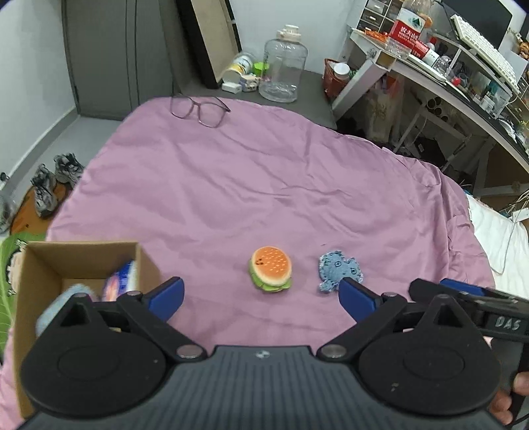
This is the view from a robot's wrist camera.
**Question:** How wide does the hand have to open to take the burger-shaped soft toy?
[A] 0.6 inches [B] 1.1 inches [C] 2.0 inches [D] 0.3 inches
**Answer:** C

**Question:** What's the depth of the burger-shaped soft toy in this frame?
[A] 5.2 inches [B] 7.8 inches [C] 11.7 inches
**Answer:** C

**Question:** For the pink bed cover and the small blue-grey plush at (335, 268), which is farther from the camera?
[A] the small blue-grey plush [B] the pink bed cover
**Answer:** B

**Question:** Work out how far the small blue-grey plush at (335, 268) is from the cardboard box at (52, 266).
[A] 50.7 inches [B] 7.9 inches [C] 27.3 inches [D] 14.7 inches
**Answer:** D

